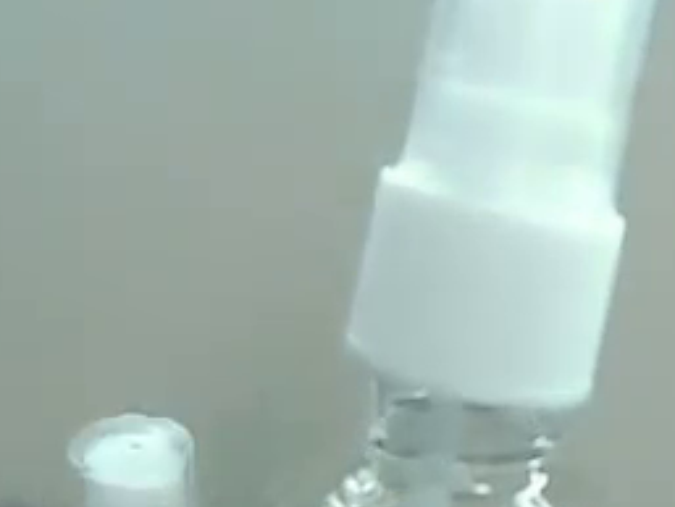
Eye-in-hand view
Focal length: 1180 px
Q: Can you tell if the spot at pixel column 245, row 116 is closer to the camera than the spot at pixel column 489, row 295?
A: no
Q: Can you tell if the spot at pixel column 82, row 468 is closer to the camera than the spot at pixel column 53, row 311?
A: yes
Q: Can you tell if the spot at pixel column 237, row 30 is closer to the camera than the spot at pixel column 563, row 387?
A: no
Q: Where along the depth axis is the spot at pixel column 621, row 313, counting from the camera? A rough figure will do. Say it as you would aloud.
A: three hundred twenty-nine millimetres
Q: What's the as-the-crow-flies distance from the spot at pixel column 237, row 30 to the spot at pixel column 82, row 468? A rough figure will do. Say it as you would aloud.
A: one hundred eighty-two millimetres
